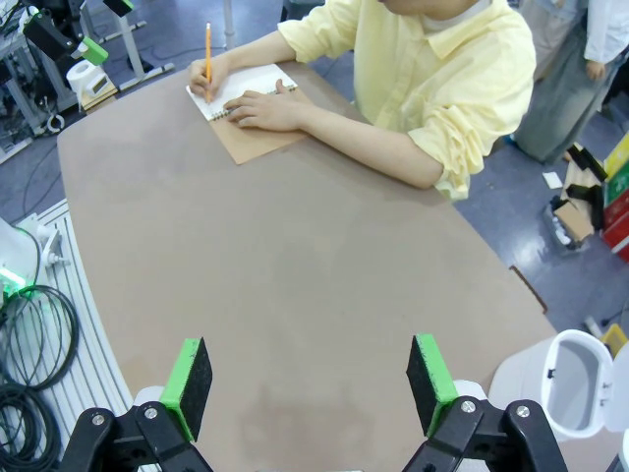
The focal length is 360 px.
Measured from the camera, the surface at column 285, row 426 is 41.6 cm away.
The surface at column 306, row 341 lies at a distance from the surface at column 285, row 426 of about 11.8 cm.
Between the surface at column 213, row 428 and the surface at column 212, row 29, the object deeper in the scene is the surface at column 212, row 29.
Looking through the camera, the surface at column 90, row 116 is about 67.1 cm away.
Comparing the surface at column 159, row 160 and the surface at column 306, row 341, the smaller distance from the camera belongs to the surface at column 306, row 341.
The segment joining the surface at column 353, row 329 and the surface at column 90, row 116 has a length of 72.6 cm.
